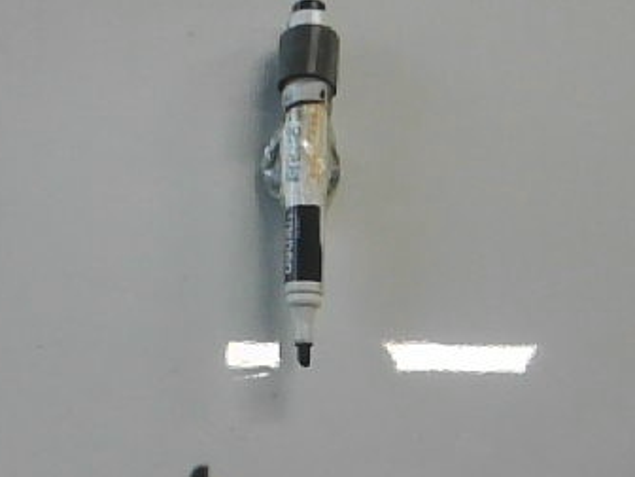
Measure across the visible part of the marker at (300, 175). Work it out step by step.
True size ~ 13.7 cm
Endpoints: (300, 0), (300, 364)
Apparent size = 364 - 0 = 364 px
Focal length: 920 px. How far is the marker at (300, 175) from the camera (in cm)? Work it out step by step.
Distance = focal length * true size / apparent size = 920 * 13.7 / 364 = 34.6 cm
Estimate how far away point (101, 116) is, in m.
0.367
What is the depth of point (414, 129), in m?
0.369
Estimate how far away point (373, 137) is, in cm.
36.8
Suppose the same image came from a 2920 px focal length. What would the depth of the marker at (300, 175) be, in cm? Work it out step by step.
Distance = focal length * true size / apparent size = 2920 * 13.7 / 364 = 109.9 cm
